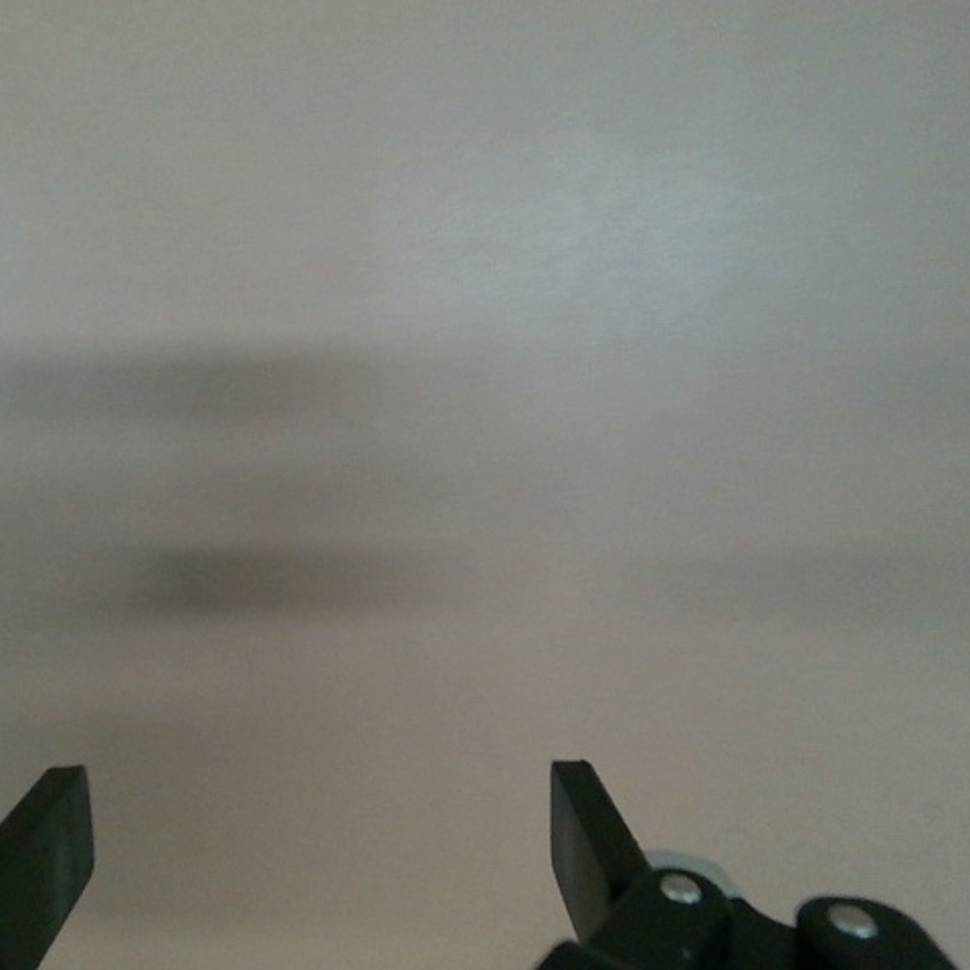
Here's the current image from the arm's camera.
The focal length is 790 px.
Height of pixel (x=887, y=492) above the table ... 0.0 inches
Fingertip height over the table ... 8.1 inches
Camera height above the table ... 13.7 inches
